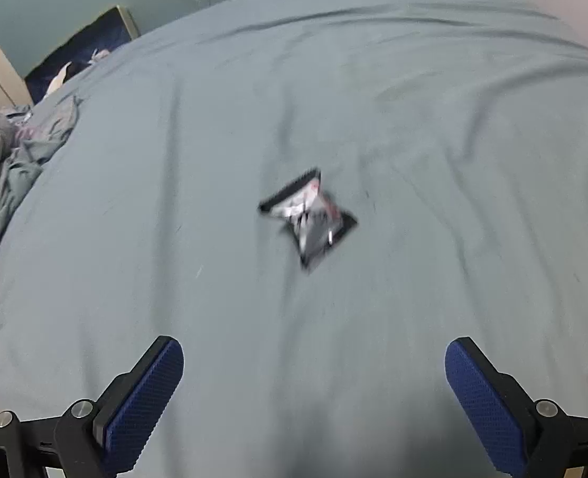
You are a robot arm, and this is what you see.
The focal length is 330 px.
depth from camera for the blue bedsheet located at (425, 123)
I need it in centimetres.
29.6
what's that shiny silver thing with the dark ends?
looks like a small crumpled wrapper or packet
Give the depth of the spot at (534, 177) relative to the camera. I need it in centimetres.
24.1
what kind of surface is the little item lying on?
a wrinkled blue-grey sheet
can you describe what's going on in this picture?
a gripper with two blue-padded fingers is pointed at a wrinkled blue-grey sheet. a small, shiny, crumpled-looking silver and dark item lies near the middle, a bit blurry. there's some bunched-up fabric off at the left edge.
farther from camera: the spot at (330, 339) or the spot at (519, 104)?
spot at (519, 104)
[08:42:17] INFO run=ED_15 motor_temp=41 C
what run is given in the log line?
ED_15
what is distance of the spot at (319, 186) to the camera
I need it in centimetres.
24.1
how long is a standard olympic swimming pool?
50 metres
